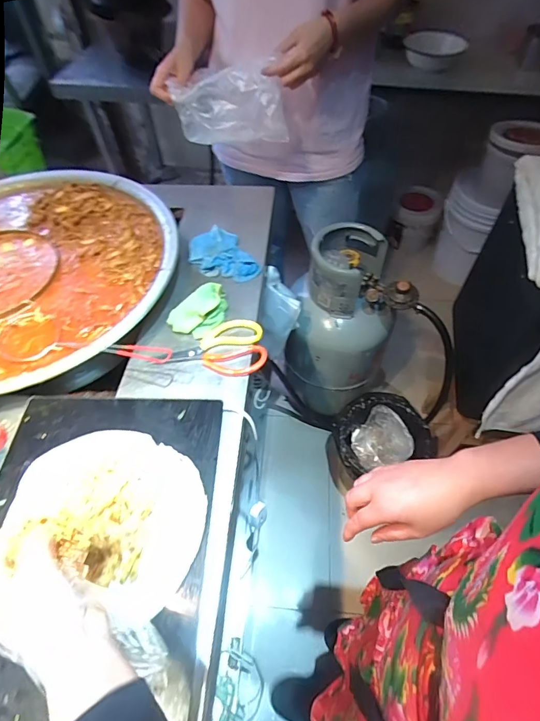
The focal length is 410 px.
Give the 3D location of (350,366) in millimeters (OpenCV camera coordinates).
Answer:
(230, 18, 1168)

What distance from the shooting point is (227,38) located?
0.859m

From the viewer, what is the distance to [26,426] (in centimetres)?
59.6

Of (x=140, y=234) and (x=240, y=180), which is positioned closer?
(x=140, y=234)

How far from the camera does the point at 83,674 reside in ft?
0.929

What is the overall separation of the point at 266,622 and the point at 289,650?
90mm

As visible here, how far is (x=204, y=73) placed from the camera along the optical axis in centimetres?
83.5

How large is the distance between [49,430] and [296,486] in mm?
981

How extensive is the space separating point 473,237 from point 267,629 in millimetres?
1540

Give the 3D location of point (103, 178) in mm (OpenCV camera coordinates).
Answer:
(-370, -403, 910)

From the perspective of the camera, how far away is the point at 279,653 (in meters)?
1.072

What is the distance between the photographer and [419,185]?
185.4 cm

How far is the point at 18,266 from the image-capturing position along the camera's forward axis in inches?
30.27

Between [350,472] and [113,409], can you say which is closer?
[113,409]

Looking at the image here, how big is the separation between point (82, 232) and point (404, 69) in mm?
1234

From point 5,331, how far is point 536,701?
77.7cm

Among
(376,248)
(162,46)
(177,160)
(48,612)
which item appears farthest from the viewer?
(177,160)

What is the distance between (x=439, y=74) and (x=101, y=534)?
1.738 metres

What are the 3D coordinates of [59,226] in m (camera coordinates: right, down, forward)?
(-0.424, -0.270, 0.826)

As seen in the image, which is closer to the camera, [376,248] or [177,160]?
[376,248]

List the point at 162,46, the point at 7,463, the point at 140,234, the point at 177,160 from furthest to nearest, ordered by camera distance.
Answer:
the point at 177,160, the point at 162,46, the point at 140,234, the point at 7,463

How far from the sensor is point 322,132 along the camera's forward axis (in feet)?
3.140

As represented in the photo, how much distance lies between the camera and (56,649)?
0.295 metres
